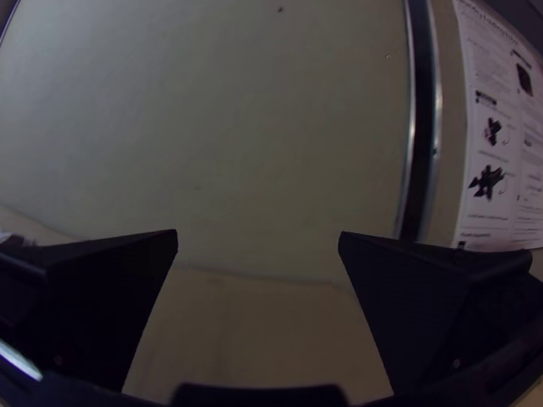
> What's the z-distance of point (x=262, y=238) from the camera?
0.582 m.
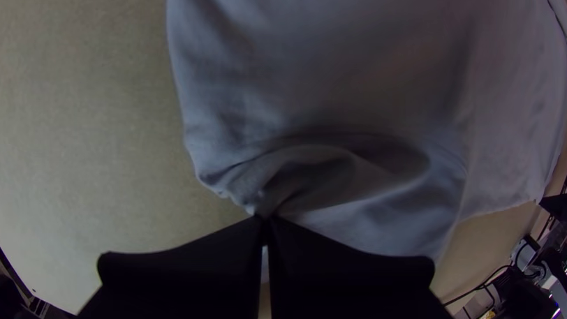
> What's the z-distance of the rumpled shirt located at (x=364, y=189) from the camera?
0.133 m.
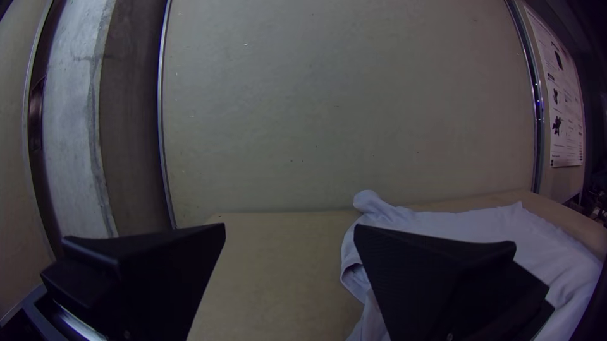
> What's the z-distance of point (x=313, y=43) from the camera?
0.513 m.
